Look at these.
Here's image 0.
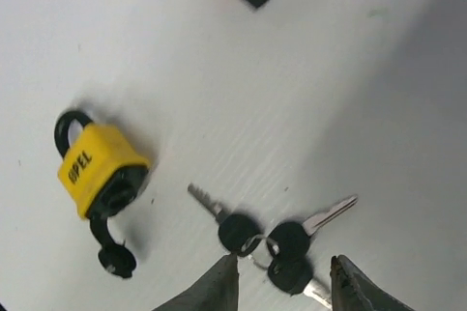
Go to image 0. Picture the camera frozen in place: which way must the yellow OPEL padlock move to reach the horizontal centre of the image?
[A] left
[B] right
B
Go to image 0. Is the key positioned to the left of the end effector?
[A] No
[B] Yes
B
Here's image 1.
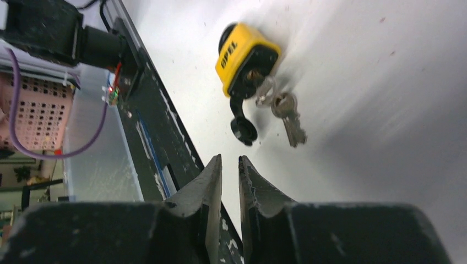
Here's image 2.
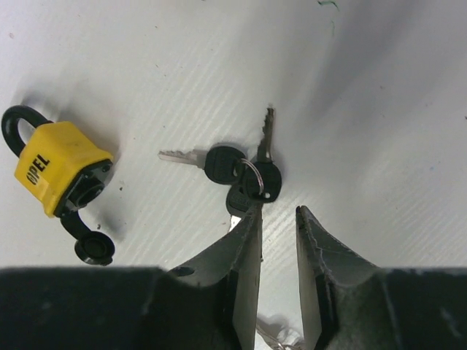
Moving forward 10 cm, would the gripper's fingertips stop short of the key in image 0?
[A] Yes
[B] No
B
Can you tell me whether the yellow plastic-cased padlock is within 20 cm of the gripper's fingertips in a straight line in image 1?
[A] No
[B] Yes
B
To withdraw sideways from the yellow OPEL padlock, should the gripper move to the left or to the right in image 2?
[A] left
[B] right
B
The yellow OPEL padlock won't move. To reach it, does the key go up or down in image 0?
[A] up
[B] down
A
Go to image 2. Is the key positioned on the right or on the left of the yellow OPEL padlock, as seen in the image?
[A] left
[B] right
B
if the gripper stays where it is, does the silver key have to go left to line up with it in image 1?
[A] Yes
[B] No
A
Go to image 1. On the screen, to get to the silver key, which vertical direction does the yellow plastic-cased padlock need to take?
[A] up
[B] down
B
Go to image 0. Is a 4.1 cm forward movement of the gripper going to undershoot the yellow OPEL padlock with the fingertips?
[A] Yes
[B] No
A
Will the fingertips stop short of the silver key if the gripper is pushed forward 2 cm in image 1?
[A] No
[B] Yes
B
